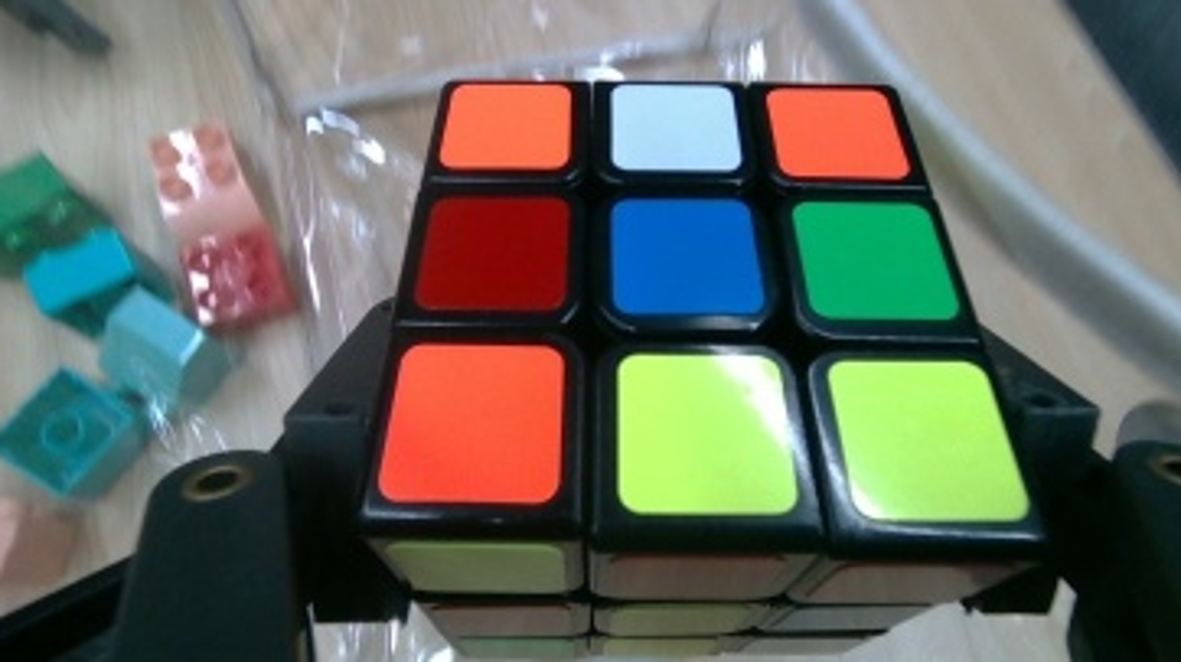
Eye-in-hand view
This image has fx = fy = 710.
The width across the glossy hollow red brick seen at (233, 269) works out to 32 millimeters.
